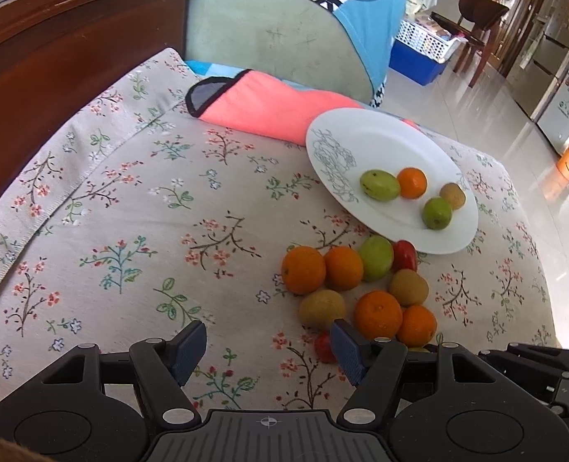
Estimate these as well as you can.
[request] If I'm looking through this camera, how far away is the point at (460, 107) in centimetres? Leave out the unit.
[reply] 152.6
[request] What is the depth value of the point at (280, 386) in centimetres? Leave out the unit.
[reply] 16.7
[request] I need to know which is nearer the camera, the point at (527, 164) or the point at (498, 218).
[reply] point at (498, 218)
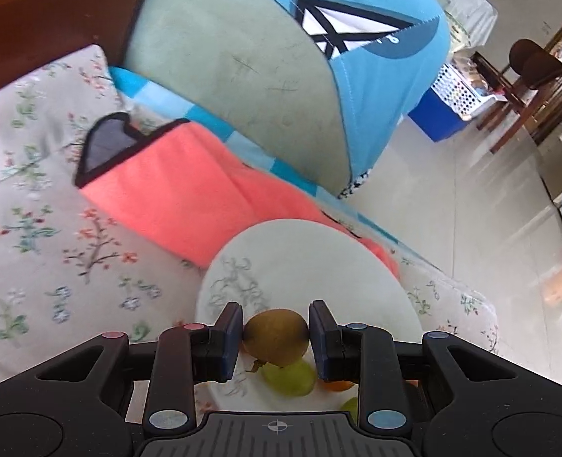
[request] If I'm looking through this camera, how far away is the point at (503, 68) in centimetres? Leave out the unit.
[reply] 248.4
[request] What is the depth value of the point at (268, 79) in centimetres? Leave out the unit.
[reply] 36.3
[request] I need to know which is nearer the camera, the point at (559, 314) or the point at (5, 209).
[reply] point at (5, 209)
